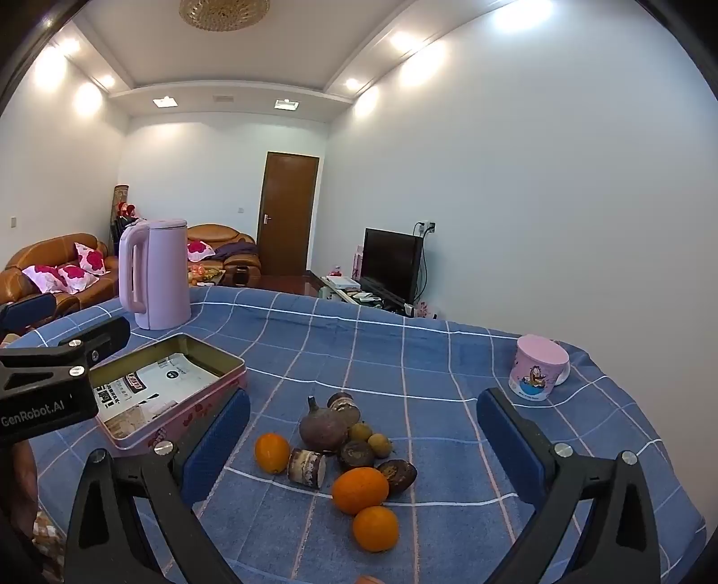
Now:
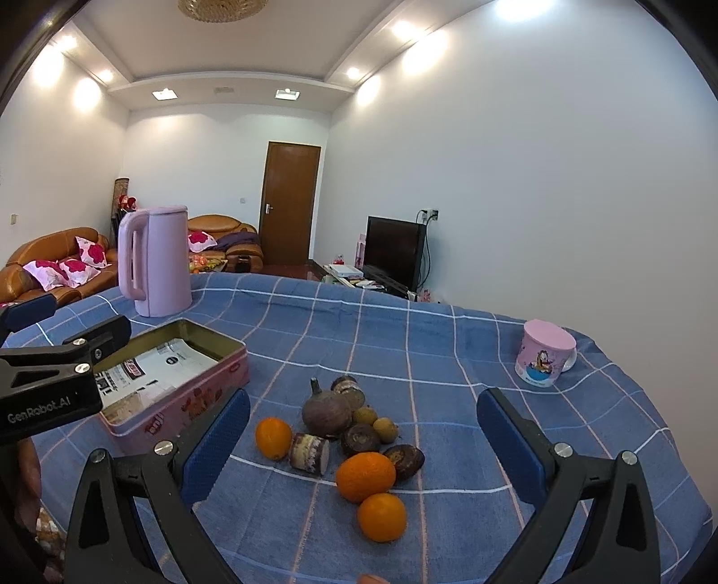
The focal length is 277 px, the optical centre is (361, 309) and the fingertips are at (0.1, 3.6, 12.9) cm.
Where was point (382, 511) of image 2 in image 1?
[376, 523]
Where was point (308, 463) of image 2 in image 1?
[305, 477]
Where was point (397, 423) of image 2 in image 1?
[391, 438]
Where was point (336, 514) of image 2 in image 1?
[332, 525]
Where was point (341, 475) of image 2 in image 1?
[337, 489]
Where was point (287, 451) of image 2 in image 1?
[285, 465]
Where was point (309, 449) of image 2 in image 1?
[306, 463]
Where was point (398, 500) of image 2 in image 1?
[391, 513]
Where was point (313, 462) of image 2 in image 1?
[310, 476]
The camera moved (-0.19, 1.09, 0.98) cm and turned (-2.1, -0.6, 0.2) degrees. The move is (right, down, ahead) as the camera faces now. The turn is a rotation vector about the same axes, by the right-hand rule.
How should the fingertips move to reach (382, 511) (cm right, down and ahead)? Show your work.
Same point in image 1: (376, 523)
Lens distortion: too large to triangulate
Depth ≈ 15.1 cm
Right of the camera ≈ 1.4 cm
Down from the camera ≈ 13.8 cm
From the fingertips = (right, down, depth) - fingertips = (1.4, 13.8, 15.1) - (0.1, 3.6, 12.9) = (1.3, 10.2, 2.2) cm
Between the fingers? no
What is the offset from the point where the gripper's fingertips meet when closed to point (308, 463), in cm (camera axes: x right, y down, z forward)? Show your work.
Same point in image 1: (305, 477)
Lens distortion: too large to triangulate
Depth ≈ 19.8 cm
Right of the camera ≈ -4.4 cm
Down from the camera ≈ 12.6 cm
From the fingertips = (right, down, depth) - fingertips = (-4.4, 12.6, 19.8) - (0.1, 3.6, 12.9) = (-4.5, 9.0, 6.9) cm
Between the fingers? no
